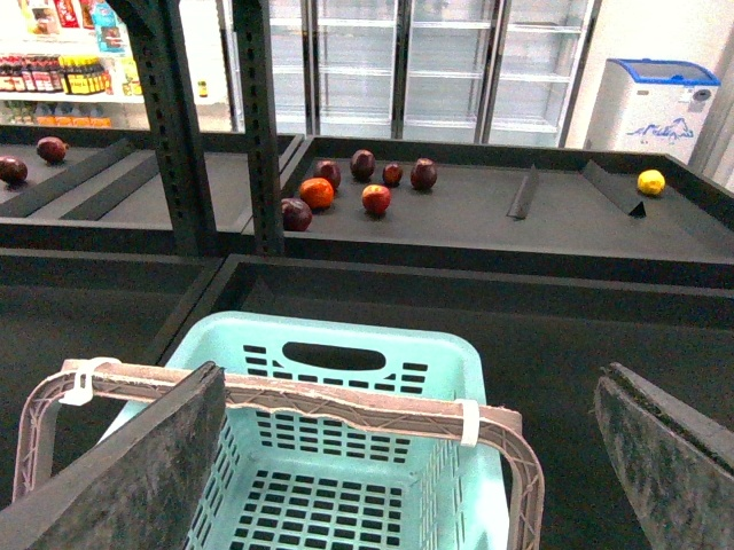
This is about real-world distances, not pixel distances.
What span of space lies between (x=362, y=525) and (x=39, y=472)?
30.6cm

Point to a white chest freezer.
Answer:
[664, 99]

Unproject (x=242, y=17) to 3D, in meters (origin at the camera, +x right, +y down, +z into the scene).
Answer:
(-0.173, -0.366, 0.631)

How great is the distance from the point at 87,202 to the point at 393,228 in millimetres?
771

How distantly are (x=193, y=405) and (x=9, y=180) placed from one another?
1578 mm

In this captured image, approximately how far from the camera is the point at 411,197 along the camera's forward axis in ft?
4.348

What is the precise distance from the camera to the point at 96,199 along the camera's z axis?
46.18 inches

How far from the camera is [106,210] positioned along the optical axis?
119.9 cm

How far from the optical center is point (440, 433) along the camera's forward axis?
0.820 feet

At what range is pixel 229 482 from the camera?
1.634ft

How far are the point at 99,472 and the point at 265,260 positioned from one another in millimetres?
786

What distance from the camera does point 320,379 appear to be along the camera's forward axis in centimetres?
48.1

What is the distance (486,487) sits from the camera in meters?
0.301

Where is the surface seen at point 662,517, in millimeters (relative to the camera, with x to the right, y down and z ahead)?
(52, 42, 80)

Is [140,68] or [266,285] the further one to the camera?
[266,285]

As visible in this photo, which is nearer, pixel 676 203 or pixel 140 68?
pixel 140 68

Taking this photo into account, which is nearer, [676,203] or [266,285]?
[266,285]

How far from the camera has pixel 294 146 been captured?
1435mm
